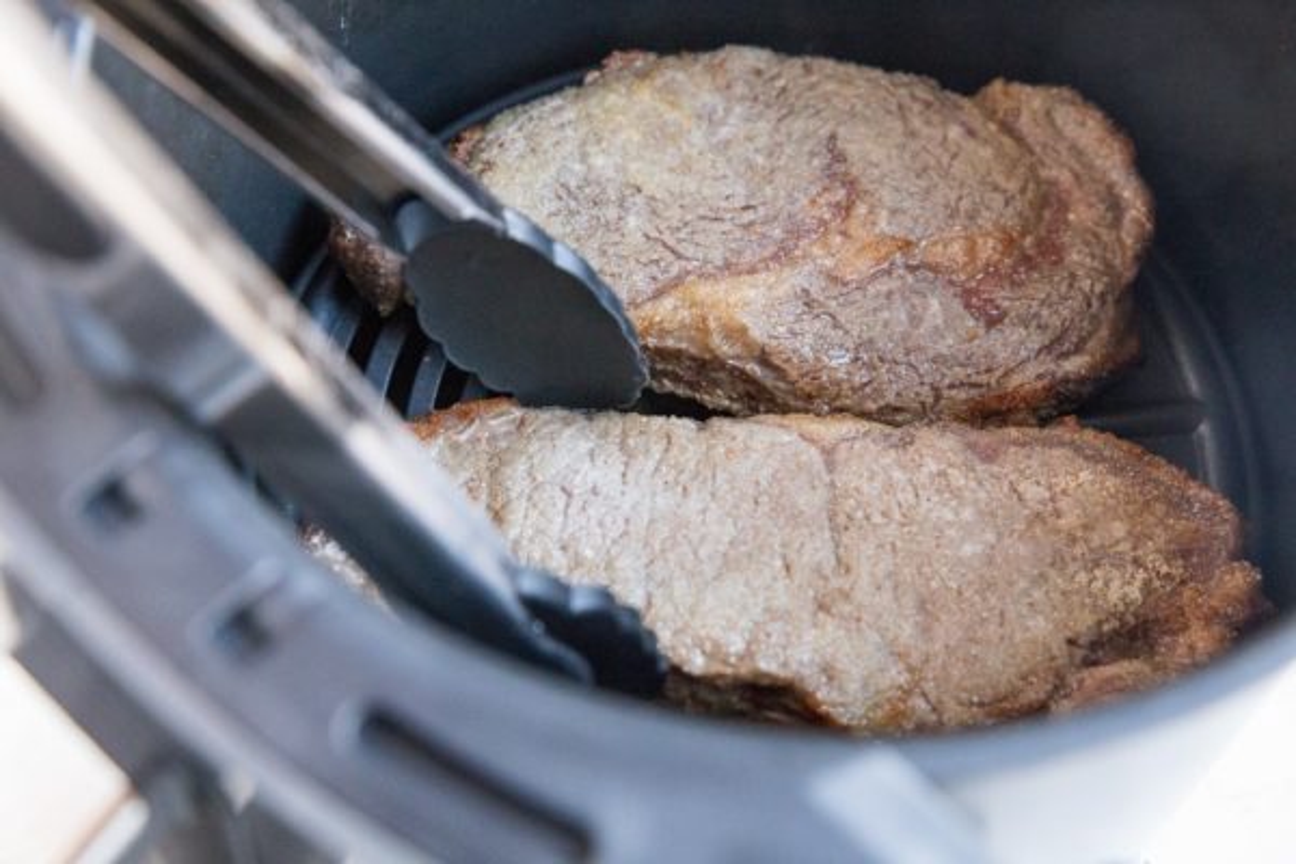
Query: How long is the steak at [869, 556] in actual size? Tell me briefly.
Result: 6.7in.
